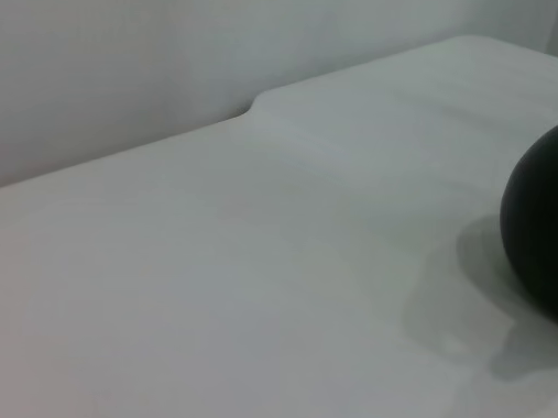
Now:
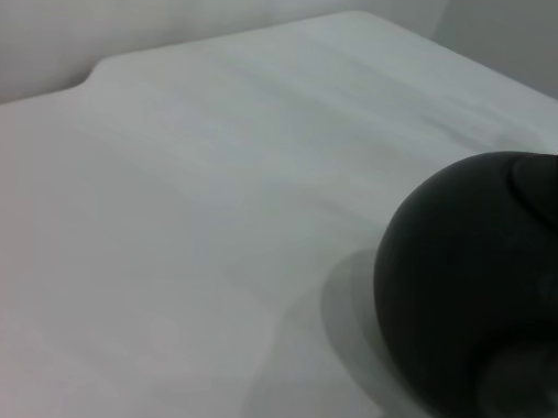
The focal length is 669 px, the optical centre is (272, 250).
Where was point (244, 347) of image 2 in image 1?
[398, 280]
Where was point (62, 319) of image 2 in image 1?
[261, 263]
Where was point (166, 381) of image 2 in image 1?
[342, 300]
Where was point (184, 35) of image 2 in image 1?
[321, 69]
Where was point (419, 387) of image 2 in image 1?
[545, 299]
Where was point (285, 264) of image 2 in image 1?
[424, 226]
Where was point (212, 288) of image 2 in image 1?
[368, 243]
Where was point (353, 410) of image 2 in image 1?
[491, 320]
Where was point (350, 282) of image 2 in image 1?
[481, 237]
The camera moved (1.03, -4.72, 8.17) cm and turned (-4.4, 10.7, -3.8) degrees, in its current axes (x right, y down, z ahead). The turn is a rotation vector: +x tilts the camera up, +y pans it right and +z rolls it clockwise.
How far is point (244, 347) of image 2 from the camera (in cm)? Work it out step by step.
In image 1: (398, 280)
Lens distortion: small
Corrected for the turn = (398, 280) rotated by (4.4, -10.7, 3.8) degrees = (271, 232)
Parallax in y = 232 - 347 = -115 px
Pixels from centre = 232 - 250 = -18 px
Depth = (focal length * move down - pixels from centre * move ahead) / parallax = (669 * (-4.72) - (-18) * 8.17) / (-115) = (-3157.68 - (-147.06)) / (-115) = -3010.62 / (-115) = 26.2 cm
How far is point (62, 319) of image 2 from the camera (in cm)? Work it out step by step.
In image 1: (261, 263)
Lens distortion: small
Corrected for the turn = (261, 263) rotated by (4.4, -10.7, 3.8) degrees = (135, 206)
Parallax in y = 206 - 319 = -113 px
Pixels from centre = 206 - 250 = -44 px
Depth = (focal length * move down - pixels from centre * move ahead) / parallax = (669 * (-4.72) - (-44) * 8.17) / (-113) = (-3157.68 - (-359.48)) / (-113) = -2798.2 / (-113) = 24.8 cm
